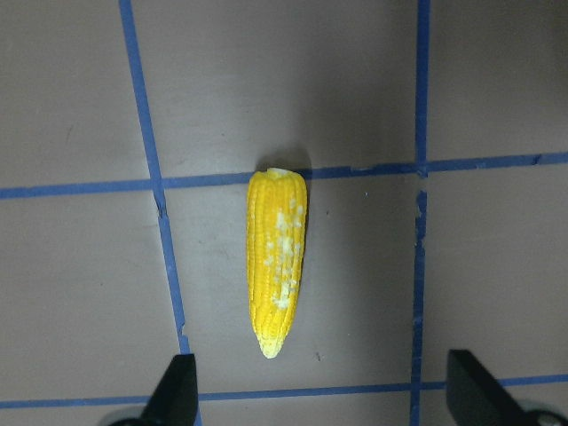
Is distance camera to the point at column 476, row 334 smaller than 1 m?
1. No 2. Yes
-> 2.
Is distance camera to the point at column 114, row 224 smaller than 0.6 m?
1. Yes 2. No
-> 1.
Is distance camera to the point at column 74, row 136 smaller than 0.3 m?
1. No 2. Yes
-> 1.
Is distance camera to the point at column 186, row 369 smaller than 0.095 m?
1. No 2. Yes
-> 1.
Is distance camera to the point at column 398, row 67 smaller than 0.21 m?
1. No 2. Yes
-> 1.
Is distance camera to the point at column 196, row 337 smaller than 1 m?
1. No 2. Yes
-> 2.
